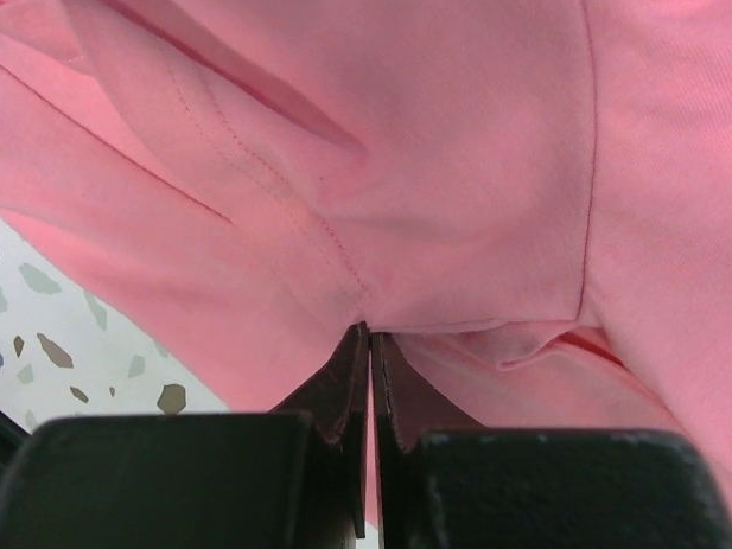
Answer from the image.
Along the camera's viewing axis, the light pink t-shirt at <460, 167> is 12 centimetres out.
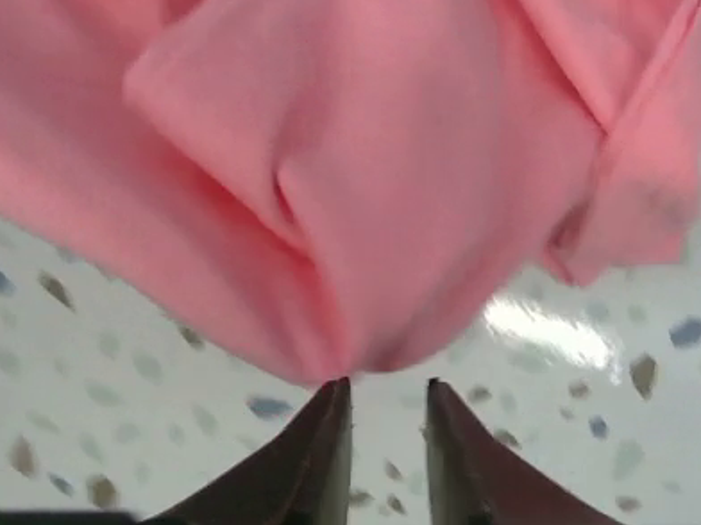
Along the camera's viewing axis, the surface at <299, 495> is 9 centimetres out.
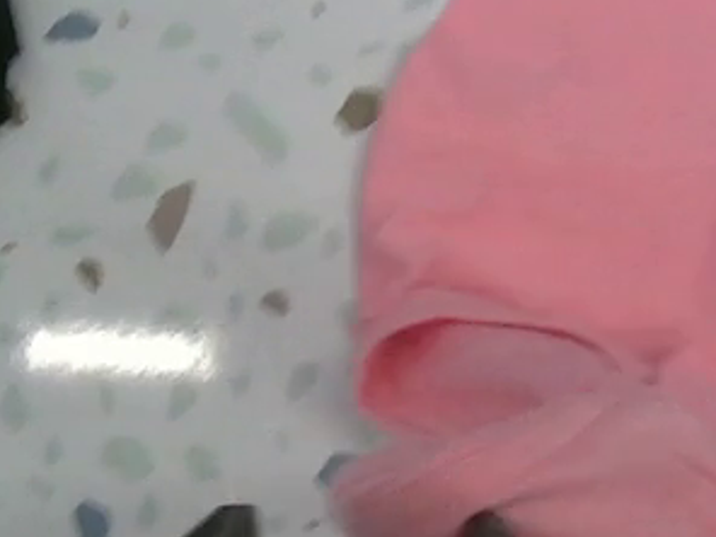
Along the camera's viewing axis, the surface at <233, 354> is 34 centimetres out.
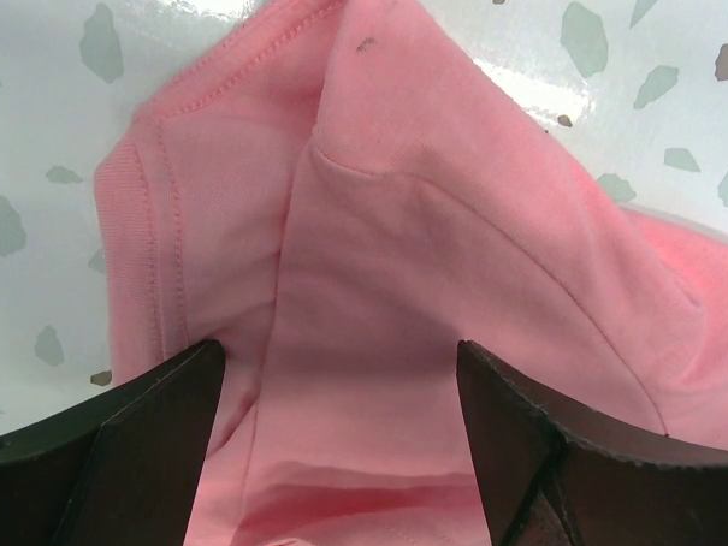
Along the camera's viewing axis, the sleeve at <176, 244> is 13 centimetres out.
